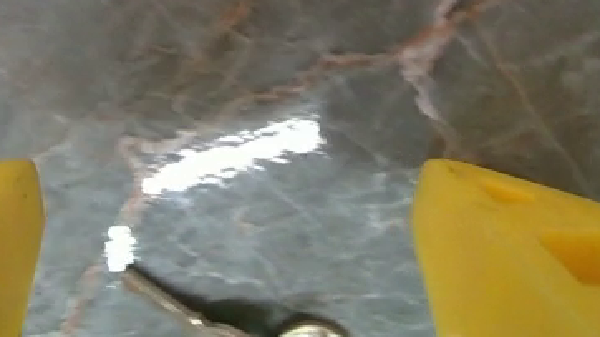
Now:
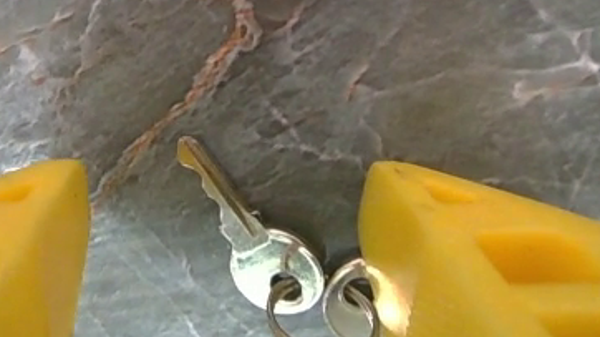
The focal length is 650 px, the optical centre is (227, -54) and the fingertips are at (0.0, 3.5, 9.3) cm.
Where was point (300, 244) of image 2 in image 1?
[237, 336]
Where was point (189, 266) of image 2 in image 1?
out of view
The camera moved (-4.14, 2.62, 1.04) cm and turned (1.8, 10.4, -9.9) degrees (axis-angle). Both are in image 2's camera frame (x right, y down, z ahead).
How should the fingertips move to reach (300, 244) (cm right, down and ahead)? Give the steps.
Match in image 1: (237, 336)
Lens distortion: small
Without the rotation = (237, 336) rotated by (-1.8, -10.4, 9.9) degrees = (45, 359)
Disparity in x = 45 - 300 = -255 px
Pixels from centre = 45 - 227 = -182 px
Depth = (focal length · move right - pixels from centre · move ahead) / disparity = (650 · (-4.14) - (-182) · 1.04) / (-255) = (-2691 - (-189.28)) / (-255) = -2501.72 / (-255) = 9.8 cm
Right of the camera = (x - centre x) · depth / focal length = (300 - 227) · 9.8 / 650 = 1.1 cm
Down from the camera = (y - centre y) · depth / focal length = (244 - (-54)) · 9.8 / 650 = 4.5 cm
Offset = (right, down, depth) - fingertips = (1.1, 4.5, 9.8) - (0.0, 3.5, 9.3) = (1.1, 1.0, 0.5) cm
Would the fingertips close on that exact spot? maybe
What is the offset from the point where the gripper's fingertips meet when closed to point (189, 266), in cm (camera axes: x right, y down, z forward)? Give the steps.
Match in image 1: out of view, so can't triangulate
Depth by eye ≈ 9.7 cm
Right of the camera = (x - centre x) · depth / focal length = (189 - 227) · 9.7 / 650 = -0.6 cm
Down from the camera = (y - centre y) · depth / focal length = (266 - (-54)) · 9.7 / 650 = 4.8 cm
Offset = (right, down, depth) - fingertips = (-0.6, 4.8, 9.7) - (0.0, 3.5, 9.3) = (-0.6, 1.3, 0.4) cm
Would the fingertips close on that exact spot? maybe
